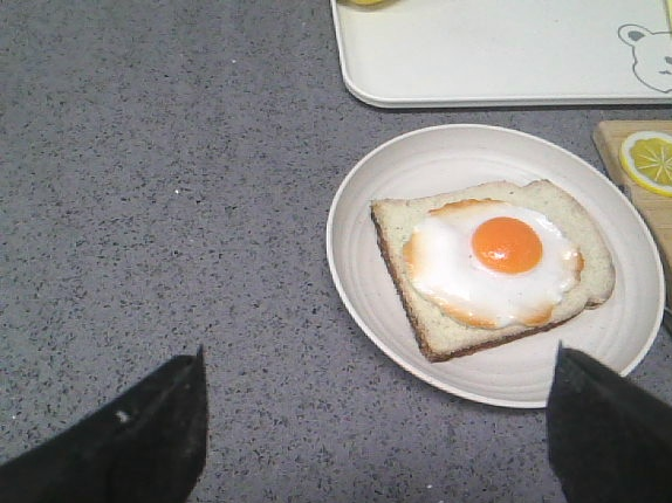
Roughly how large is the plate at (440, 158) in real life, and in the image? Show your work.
Actual size ≈ 19.8 cm
Edges: (339, 187), (651, 343)
Size in the image = √((651 - 339)² + (343 - 187)²) = 349 px
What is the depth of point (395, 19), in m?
0.498
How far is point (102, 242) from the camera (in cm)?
34.0
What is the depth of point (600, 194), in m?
0.375
